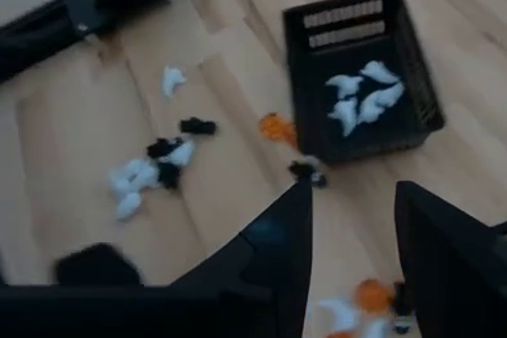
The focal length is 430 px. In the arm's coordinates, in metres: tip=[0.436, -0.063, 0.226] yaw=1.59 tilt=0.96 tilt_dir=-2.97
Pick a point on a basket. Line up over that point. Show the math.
Basket: pixel (347, 30)
Going straight down, the gripper lands at: (396, 326)
Offset right in the picture ≈ -0.020 m
Offset up in the picture ≈ 0.262 m
Picture right, in the arm's axes = (cos(yaw), sin(yaw)) = (cos(1.59), sin(1.59)) = (-0.019, 1.000)
Picture up, in the arm's axes = (-sin(yaw), cos(yaw)) = (-1.000, -0.019)
Move = offset right × picture right + offset up × picture up = -0.020 × (-0.019, 1.000) + 0.262 × (-1.000, -0.019) = (-0.262, -0.025) m
New position = tip + move = (0.436, -0.063) + (-0.262, -0.025) = (0.174, -0.088) m
Distance to move = √((-0.262)² + (-0.025)²) = 0.263 m
Lined up to begin with (within 0.02 m)? 0.263 ≥ 0.02, so no
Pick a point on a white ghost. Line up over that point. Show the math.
White ghost: pixel (347, 83)
Going straight down, the gripper lands at: (396, 326)
Offset right in the picture ≈ -0.023 m
Offset up in the picture ≈ 0.205 m
Picture right, in the arm's axes = (cos(yaw), sin(yaw)) = (cos(1.59), sin(1.59)) = (-0.019, 1.000)
Picture up, in the arm's axes = (-sin(yaw), cos(yaw)) = (-1.000, -0.019)
Move = offset right × picture right + offset up × picture up = -0.023 × (-0.019, 1.000) + 0.205 × (-1.000, -0.019) = (-0.205, -0.027) m
New position = tip + move = (0.436, -0.063) + (-0.205, -0.027) = (0.231, -0.090) m
Distance to move = √((-0.205)² + (-0.027)²) = 0.207 m
Lined up to begin with (within 0.02 m)? 0.207 ≥ 0.02, so no
